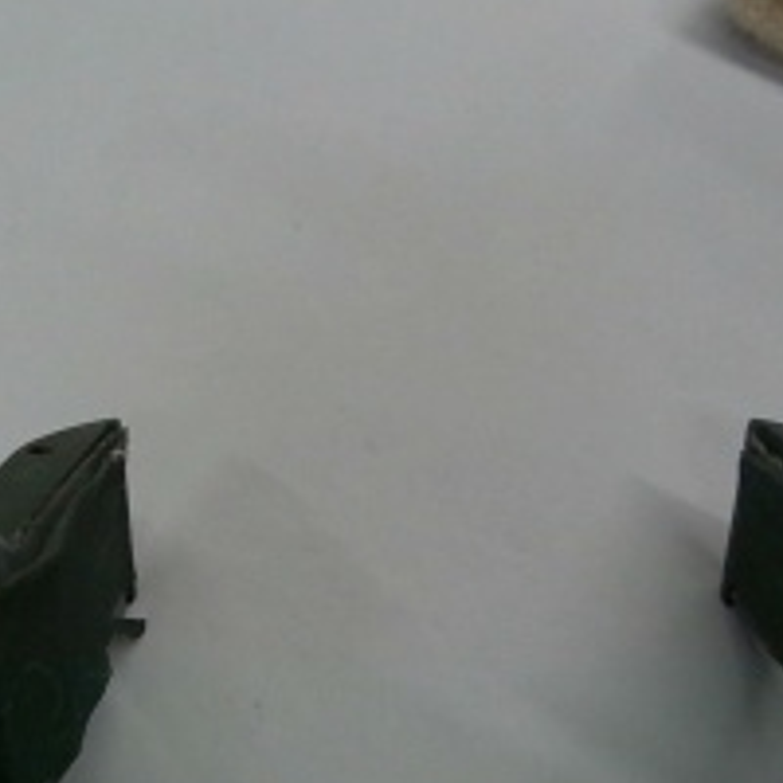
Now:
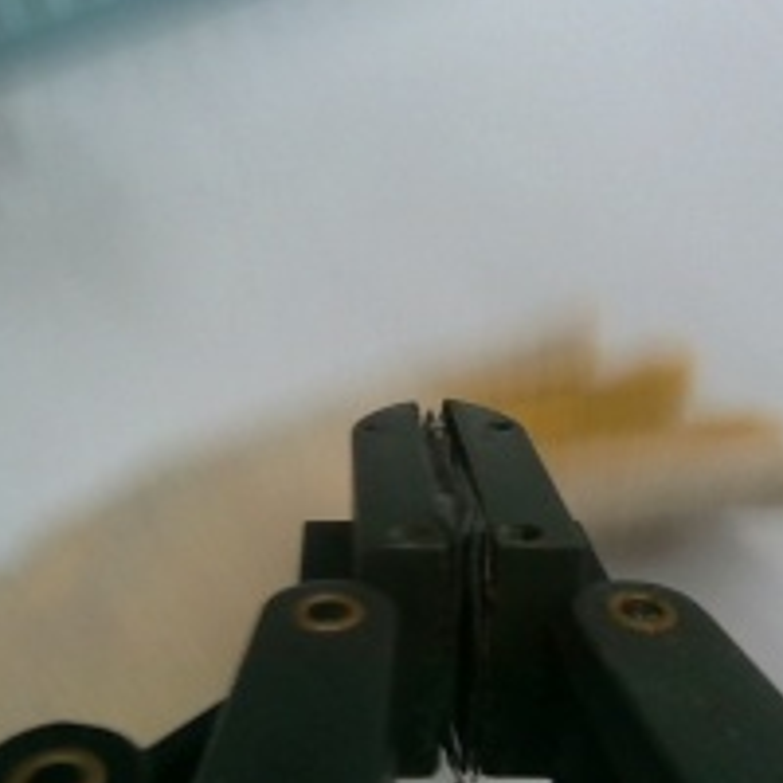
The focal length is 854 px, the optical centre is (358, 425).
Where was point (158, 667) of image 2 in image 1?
out of view
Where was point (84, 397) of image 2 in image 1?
out of view
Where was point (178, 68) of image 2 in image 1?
out of view
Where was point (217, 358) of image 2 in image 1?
out of view
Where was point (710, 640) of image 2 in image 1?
on the gripper
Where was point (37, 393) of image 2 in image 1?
out of view
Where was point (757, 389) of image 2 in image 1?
out of view
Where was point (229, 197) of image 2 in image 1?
out of view
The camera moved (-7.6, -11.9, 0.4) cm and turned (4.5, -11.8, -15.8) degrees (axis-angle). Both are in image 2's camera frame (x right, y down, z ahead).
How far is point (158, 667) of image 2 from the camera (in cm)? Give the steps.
Match in image 1: out of view, so can't triangulate
Depth ≈ 17.2 cm
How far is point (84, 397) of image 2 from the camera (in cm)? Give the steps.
Match in image 1: out of view, so can't triangulate
Depth ≈ 21.1 cm
